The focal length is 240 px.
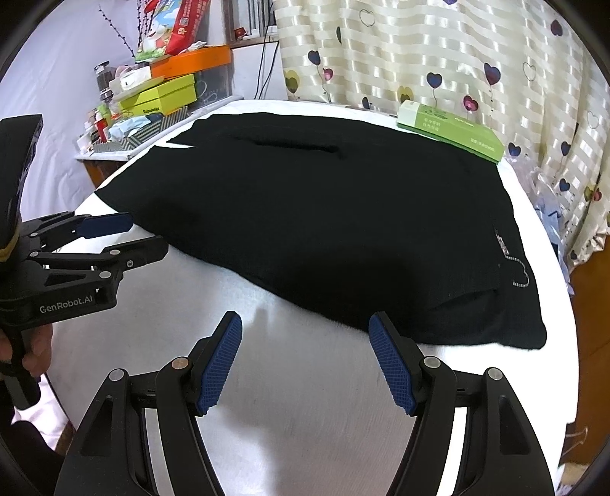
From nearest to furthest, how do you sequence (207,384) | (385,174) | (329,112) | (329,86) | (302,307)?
(207,384) < (302,307) < (385,174) < (329,112) < (329,86)

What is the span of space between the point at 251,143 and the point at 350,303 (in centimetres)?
26.6

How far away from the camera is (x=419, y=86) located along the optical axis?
43.7 centimetres

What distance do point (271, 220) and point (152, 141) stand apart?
52.9cm

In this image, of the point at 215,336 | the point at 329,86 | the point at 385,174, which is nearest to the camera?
the point at 215,336

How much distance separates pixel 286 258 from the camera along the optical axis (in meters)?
0.18

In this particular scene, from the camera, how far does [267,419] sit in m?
0.11

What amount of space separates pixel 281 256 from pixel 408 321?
103 millimetres

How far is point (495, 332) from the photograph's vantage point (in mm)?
126

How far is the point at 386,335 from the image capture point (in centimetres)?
9.2

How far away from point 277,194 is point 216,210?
6.2 centimetres

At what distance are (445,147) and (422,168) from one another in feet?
0.42

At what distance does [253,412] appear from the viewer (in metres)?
0.12

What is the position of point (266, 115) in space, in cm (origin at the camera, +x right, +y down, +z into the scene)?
(-7.5, -28.8, 41.4)

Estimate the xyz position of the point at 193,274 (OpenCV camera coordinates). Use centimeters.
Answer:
(-9.1, 1.5, 18.1)

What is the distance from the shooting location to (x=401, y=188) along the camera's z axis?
0.746 feet

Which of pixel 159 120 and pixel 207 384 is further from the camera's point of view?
pixel 159 120

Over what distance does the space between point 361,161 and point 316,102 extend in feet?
1.35

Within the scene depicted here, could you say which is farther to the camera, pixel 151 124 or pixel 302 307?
pixel 151 124

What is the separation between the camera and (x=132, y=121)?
1.430ft

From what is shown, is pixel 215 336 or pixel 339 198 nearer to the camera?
pixel 215 336

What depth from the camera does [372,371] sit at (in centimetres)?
13.1

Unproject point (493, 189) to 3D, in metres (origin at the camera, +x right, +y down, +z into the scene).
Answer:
(0.270, -0.095, 0.242)
